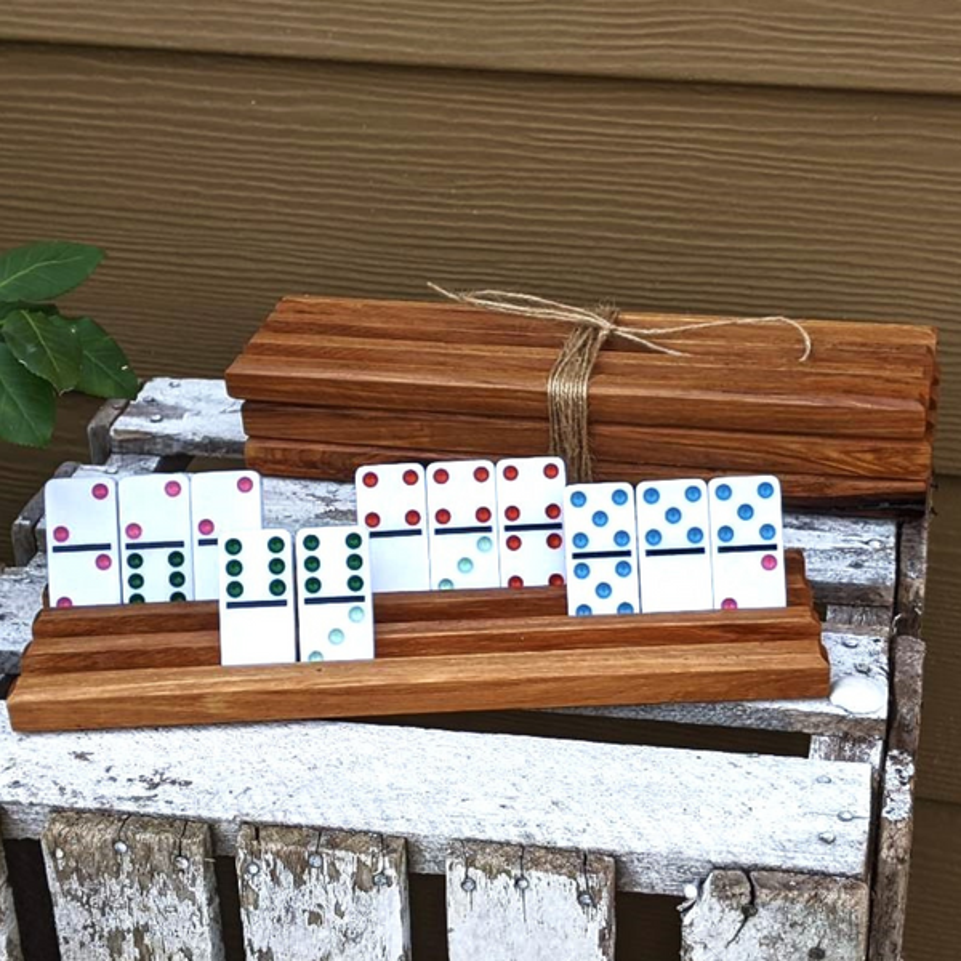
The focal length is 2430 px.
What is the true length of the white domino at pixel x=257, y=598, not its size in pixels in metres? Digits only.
0.046
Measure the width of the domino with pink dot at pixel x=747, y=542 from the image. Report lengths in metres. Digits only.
0.024
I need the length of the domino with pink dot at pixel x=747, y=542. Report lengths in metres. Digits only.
0.044
